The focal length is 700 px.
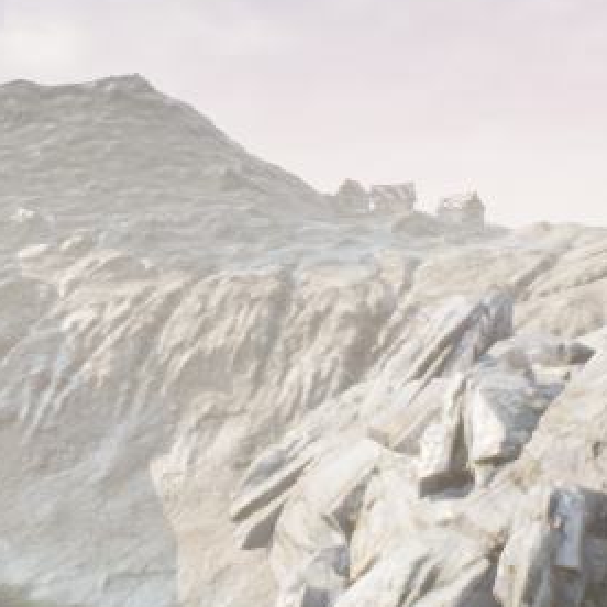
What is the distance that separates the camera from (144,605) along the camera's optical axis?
31666 millimetres

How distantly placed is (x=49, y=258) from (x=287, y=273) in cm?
2472

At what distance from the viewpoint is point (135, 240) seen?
7463 cm

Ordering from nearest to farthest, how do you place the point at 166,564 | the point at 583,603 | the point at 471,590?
the point at 583,603 → the point at 471,590 → the point at 166,564

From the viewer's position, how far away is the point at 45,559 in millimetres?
34778

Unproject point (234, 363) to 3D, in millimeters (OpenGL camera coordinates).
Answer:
(-5203, -4015, -50628)

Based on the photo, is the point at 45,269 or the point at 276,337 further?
the point at 45,269

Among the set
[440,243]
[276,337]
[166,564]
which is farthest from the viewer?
[440,243]

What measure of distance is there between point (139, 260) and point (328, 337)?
85.7ft

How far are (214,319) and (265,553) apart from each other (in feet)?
77.7

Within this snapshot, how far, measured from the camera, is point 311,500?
3525cm

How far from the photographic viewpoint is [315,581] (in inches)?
1186

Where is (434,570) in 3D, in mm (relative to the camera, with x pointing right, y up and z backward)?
(3820, -8348, -26012)

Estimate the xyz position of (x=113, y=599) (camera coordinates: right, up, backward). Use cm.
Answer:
(-853, -1259, -3210)

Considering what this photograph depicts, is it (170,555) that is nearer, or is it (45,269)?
(170,555)

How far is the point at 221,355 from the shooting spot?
170ft

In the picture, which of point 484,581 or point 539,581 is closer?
point 539,581

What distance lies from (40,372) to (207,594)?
22.8m

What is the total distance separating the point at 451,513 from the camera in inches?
1130

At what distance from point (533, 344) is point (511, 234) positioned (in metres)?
48.6

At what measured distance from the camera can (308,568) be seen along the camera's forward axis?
102ft

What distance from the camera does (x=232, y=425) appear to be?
45148 millimetres

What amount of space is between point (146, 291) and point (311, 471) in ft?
99.8
